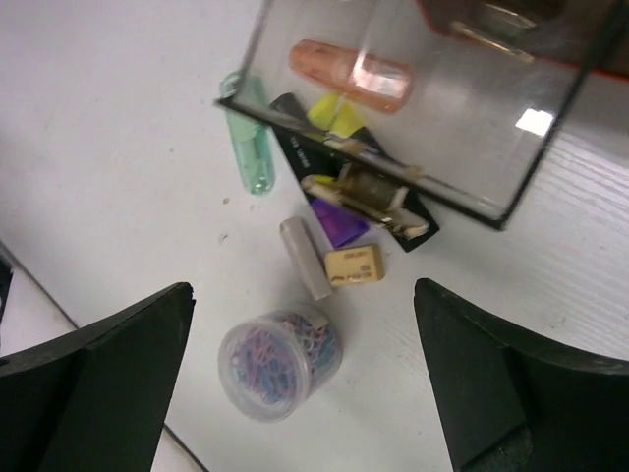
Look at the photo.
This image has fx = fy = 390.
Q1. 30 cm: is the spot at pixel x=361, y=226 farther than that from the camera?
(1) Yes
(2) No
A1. 2

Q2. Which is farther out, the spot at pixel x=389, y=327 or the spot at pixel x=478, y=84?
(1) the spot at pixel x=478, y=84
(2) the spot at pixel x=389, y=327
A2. 2

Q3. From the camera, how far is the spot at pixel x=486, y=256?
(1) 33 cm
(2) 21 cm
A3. 2

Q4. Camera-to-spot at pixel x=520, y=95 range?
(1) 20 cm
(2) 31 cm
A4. 1

